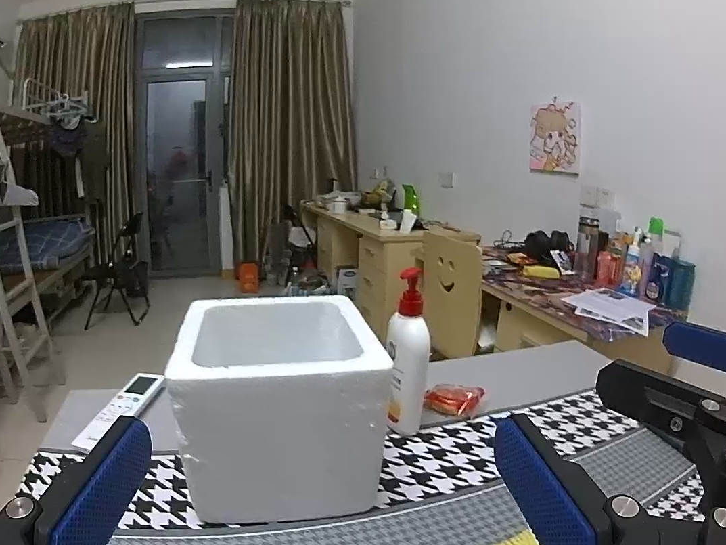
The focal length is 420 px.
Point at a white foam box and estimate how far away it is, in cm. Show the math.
Position in the image: (281, 422)
Edges: (172, 414), (389, 404)
Size in pixels = √((389 - 172)² + (414 - 404)²) = 217 px
True size ≈ 16.2 cm
Distance from the camera = focal length × true size / size in pixels = 420 × 16.2 / 217 = 31.4 cm
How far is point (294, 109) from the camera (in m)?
3.48
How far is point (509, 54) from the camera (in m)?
1.56
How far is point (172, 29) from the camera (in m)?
3.12
